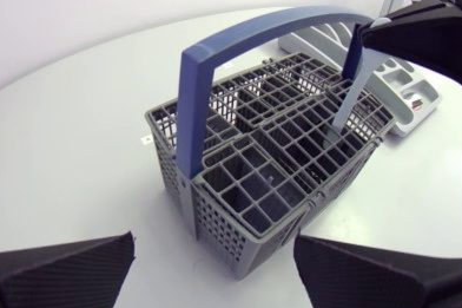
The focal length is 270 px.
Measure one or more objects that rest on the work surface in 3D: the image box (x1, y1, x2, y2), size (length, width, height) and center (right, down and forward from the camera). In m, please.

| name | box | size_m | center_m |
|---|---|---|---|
| gray dishwasher cutlery basket | [146, 7, 392, 278] | [0.214, 0.149, 0.217] | [0.044, -0.021, 0.236] |

